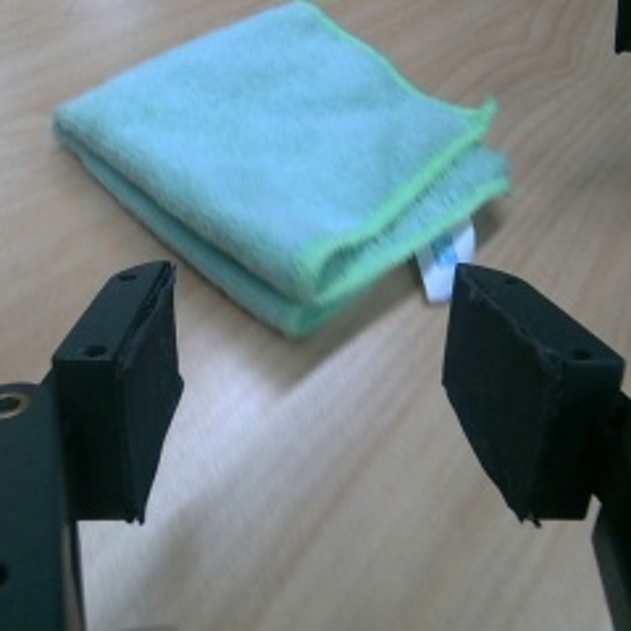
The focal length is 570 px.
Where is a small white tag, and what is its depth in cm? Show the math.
Pixel: (437, 272)
Edges: (423, 272), (471, 259)
Span in the image = √((471 - 423)² + (272 - 259)²) = 50 px
Real span ≈ 1.7 cm
Distance = focal length · real span / span in the image = 570 · 1.7 / 50 = 19.4 cm
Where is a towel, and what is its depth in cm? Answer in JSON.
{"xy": [298, 169], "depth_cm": 18.5}
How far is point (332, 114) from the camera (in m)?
0.20
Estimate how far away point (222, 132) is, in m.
0.19
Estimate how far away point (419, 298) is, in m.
0.19
